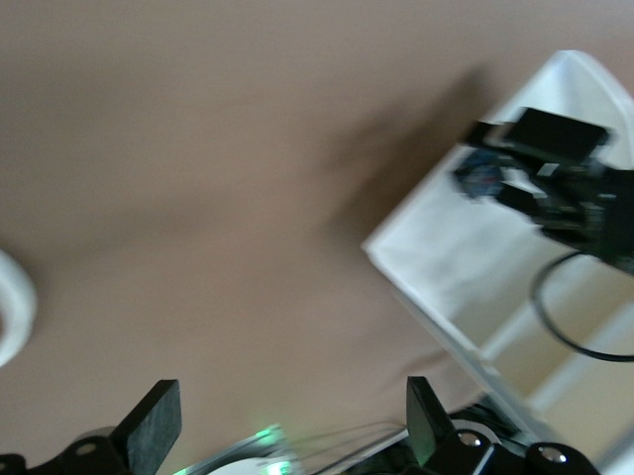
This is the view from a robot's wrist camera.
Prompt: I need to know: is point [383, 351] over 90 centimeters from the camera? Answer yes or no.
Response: no

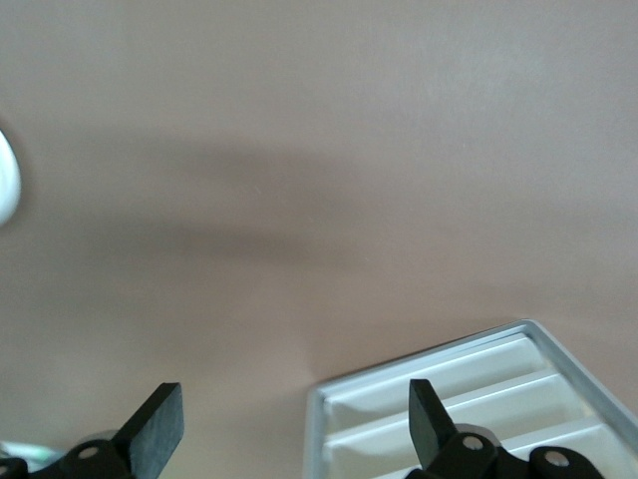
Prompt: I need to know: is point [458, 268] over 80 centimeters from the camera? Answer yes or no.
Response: no

